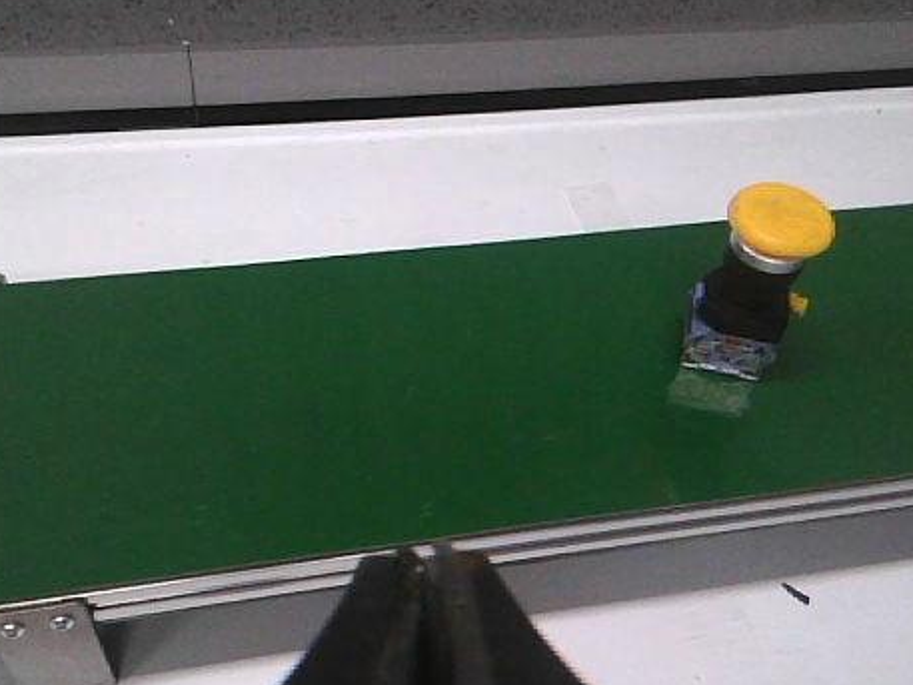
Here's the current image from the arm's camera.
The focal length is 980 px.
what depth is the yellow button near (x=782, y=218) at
35.2 cm
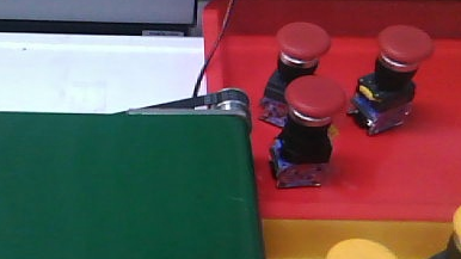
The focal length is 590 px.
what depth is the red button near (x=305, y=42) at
41.1 cm
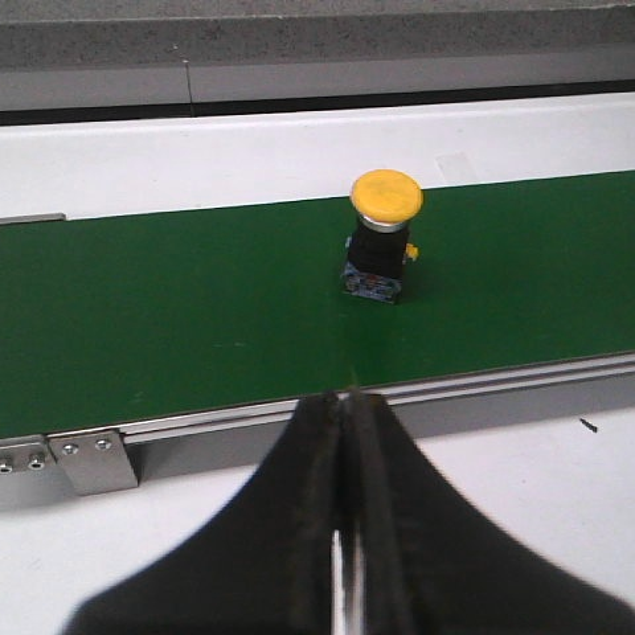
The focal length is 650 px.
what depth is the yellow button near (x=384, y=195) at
33.6 cm
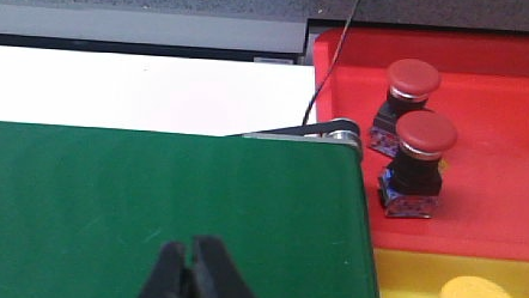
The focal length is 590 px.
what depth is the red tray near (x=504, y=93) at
53.5 cm
